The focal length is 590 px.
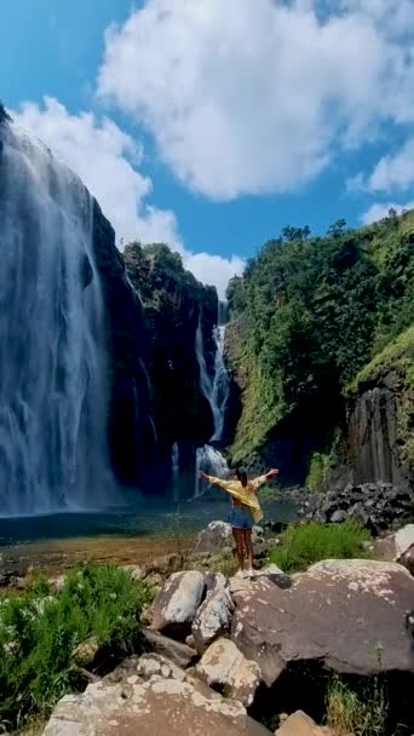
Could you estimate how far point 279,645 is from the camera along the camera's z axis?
5.34 metres

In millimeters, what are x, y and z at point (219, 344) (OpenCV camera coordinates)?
(1296, -2406, 59969)

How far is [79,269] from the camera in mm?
40469

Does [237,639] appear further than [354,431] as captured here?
No

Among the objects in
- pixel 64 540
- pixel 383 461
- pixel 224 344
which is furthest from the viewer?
pixel 224 344

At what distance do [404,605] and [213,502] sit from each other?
3009cm

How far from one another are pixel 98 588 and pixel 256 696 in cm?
169

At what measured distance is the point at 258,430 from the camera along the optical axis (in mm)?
45531

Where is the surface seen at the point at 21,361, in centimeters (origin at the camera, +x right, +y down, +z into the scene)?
(-1128, -40, 3572)

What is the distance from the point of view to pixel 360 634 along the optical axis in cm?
550

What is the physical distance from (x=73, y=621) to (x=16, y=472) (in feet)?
95.4

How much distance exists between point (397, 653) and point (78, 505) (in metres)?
32.3

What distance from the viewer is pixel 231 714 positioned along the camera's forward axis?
4.39m

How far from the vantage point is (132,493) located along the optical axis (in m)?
42.8

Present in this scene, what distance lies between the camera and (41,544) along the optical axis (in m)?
16.4

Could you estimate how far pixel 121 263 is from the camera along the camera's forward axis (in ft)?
157

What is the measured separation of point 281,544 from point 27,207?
112ft

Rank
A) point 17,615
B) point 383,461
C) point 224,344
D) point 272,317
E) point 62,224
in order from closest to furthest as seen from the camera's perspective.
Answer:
1. point 17,615
2. point 383,461
3. point 62,224
4. point 272,317
5. point 224,344

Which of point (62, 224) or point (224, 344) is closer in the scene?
point (62, 224)

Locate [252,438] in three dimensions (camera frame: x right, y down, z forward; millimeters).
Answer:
(3523, 5496, 45656)

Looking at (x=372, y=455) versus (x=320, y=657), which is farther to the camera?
(x=372, y=455)

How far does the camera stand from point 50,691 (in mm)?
4547

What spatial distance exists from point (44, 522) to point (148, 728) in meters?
21.0
